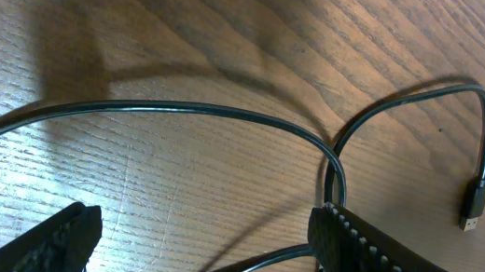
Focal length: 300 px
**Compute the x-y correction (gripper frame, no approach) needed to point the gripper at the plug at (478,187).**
right 20.4 centimeters, down 7.6 centimeters

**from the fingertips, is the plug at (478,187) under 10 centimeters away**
no

